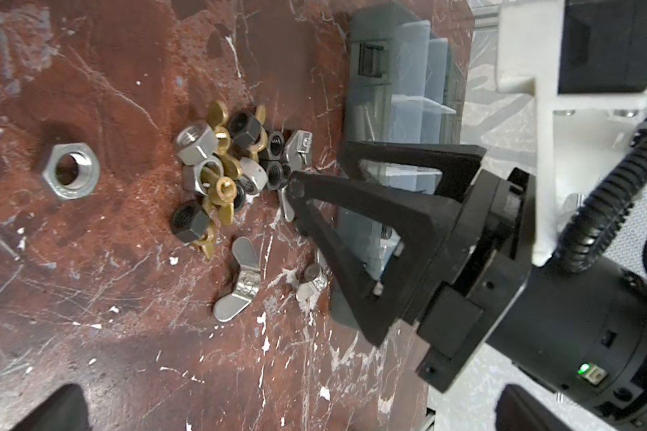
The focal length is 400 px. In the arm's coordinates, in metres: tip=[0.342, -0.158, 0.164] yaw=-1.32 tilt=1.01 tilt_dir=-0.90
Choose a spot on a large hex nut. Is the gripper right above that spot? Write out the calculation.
Large hex nut: pixel (71, 185)
Spot straight below the gripper: (18, 276)
Gap right in the image ≈ 0.022 m
Gap up in the image ≈ 0.037 m
Image right, in the arm's axes = (cos(yaw), sin(yaw)) = (cos(-1.32), sin(-1.32)) = (0.248, -0.969)
Image up, in the arm's axes = (-sin(yaw), cos(yaw)) = (0.969, 0.248)
Move = gap right × image right + gap up × image up = 0.022 × (0.248, -0.969) + 0.037 × (0.969, 0.248) = (0.041, -0.012) m
New position = tip + move = (0.342, -0.158) + (0.041, -0.012) = (0.383, -0.170) m
Length of the move = √(0.041² + (-0.012)²) = 0.043 m
Lined up (within 0.02 m)? 0.043 ≥ 0.02, so no
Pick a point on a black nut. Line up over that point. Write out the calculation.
Black nut: pixel (243, 125)
Spot straight below the gripper: (18, 276)
Gap right in the image ≈ 0.138 m
Gap up in the image ≈ 0.062 m
Image right, in the arm's axes = (cos(yaw), sin(yaw)) = (cos(-1.32), sin(-1.32)) = (0.248, -0.969)
Image up, in the arm's axes = (-sin(yaw), cos(yaw)) = (0.969, 0.248)
Move = gap right × image right + gap up × image up = 0.138 × (0.248, -0.969) + 0.062 × (0.969, 0.248) = (0.094, -0.118) m
New position = tip + move = (0.342, -0.158) + (0.094, -0.118) = (0.436, -0.276) m
Length of the move = √(0.094² + (-0.118)²) = 0.151 m
Lined up before the move (within 0.02 m)? 0.151 ≥ 0.02, so no
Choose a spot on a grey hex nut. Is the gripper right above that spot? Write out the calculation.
Grey hex nut: pixel (191, 173)
Spot straight below the gripper: (18, 276)
Gap right in the image ≈ 0.091 m
Gap up in the image ≈ 0.036 m
Image right, in the arm's axes = (cos(yaw), sin(yaw)) = (cos(-1.32), sin(-1.32)) = (0.248, -0.969)
Image up, in the arm's axes = (-sin(yaw), cos(yaw)) = (0.969, 0.248)
Move = gap right × image right + gap up × image up = 0.091 × (0.248, -0.969) + 0.036 × (0.969, 0.248) = (0.057, -0.079) m
New position = tip + move = (0.342, -0.158) + (0.057, -0.079) = (0.399, -0.237) m
Length of the move = √(0.057² + (-0.079)²) = 0.097 m
Lined up (within 0.02 m)? 0.097 ≥ 0.02, so no
